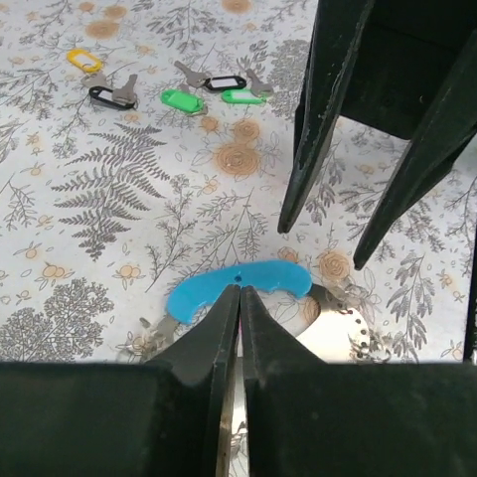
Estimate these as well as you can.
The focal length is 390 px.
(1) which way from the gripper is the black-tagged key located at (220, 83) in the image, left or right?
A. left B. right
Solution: A
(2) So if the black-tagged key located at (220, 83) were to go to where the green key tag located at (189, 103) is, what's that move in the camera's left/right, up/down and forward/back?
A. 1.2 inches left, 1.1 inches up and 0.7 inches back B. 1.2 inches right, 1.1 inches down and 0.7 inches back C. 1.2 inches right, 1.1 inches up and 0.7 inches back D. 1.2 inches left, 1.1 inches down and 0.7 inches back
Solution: D
